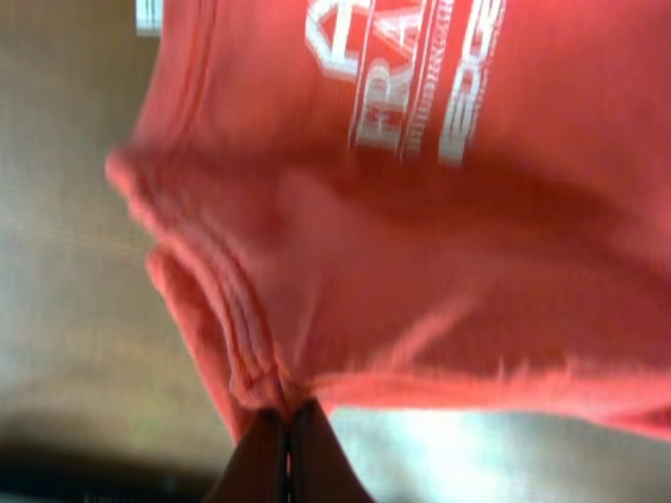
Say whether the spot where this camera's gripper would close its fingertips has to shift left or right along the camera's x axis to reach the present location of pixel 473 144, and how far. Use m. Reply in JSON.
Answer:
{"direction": "right", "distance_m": 0.079}

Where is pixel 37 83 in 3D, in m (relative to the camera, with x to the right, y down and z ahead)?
(-0.139, -0.079, 0.199)

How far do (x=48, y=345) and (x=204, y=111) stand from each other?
6.13 inches

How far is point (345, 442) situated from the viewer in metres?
0.297

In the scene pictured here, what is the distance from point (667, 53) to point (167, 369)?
0.305 m

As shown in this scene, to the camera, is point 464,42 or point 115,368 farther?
point 115,368

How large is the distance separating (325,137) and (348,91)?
0.025 meters

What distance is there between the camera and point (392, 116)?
22.8 cm

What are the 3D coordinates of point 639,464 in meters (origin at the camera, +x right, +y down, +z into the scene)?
(0.228, 0.161, 0.361)

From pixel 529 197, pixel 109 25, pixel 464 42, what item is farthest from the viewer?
pixel 529 197

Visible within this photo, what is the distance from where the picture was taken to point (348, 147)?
0.228 m

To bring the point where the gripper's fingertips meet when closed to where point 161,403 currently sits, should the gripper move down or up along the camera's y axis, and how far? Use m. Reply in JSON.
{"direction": "down", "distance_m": 0.056}

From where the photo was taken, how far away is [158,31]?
0.669 ft

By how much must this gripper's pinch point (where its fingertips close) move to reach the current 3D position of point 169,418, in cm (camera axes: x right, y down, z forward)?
(-9.0, 6.7, 17.0)

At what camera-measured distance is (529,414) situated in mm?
323

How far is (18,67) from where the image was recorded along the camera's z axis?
7.68 inches

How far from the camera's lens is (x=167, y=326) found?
248 millimetres

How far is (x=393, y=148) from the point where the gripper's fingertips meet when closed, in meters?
0.167

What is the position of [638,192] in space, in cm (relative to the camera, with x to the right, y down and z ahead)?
(15.4, -3.1, 24.6)

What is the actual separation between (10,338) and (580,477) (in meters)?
0.398

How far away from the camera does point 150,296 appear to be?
0.789 feet

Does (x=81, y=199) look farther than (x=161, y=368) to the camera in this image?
No

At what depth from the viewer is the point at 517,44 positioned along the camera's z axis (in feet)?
0.742

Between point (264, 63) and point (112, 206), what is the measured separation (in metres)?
0.104

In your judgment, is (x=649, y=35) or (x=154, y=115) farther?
(x=649, y=35)

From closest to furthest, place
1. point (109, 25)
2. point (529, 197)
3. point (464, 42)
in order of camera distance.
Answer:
point (109, 25) < point (464, 42) < point (529, 197)

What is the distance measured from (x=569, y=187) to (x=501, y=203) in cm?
3.8
